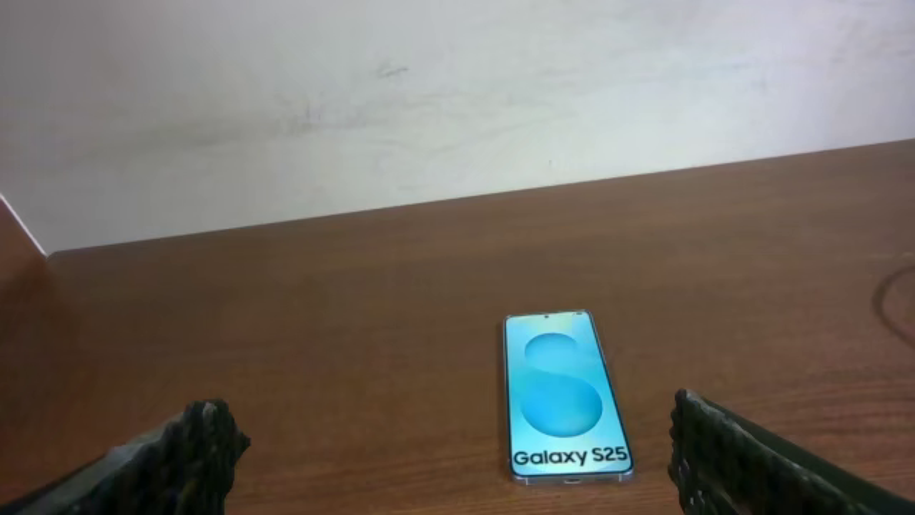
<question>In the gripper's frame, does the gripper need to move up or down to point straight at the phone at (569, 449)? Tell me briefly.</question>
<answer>Move the gripper down.</answer>
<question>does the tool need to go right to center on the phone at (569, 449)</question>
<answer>yes</answer>
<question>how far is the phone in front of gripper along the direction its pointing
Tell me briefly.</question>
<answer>Roughly 12.3 cm.</answer>
